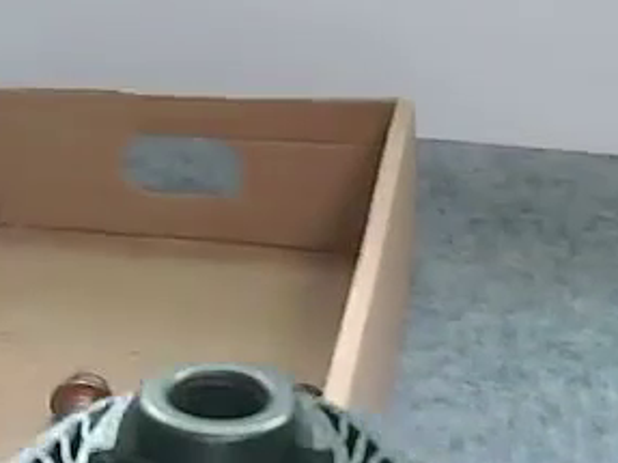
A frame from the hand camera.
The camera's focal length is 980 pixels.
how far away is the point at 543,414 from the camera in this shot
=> around 0.309 m
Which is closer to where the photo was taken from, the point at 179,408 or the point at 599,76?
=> the point at 179,408
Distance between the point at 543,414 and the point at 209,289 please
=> around 0.137 m
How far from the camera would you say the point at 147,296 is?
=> around 0.379 m
